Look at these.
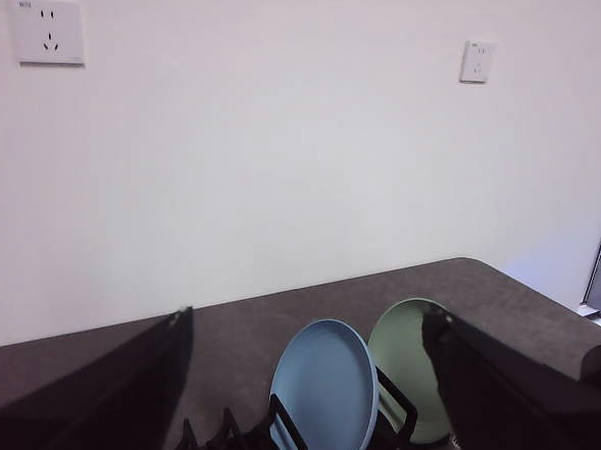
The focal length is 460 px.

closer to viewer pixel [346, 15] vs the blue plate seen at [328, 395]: The blue plate seen at [328, 395].
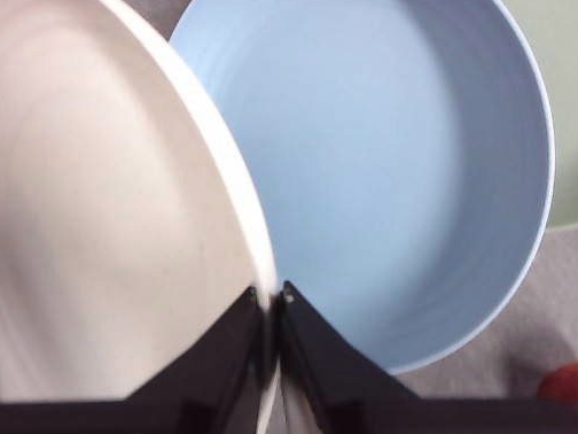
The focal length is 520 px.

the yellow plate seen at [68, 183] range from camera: 0.175 m.
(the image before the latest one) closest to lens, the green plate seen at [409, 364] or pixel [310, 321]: The green plate seen at [409, 364].
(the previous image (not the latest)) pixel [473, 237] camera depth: 1.249 m.
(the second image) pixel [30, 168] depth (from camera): 0.185 m.
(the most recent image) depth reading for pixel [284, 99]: 0.270 m.
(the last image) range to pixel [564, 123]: 0.319 m.
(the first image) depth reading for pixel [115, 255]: 0.849 m.
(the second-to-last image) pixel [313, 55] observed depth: 0.877 m.
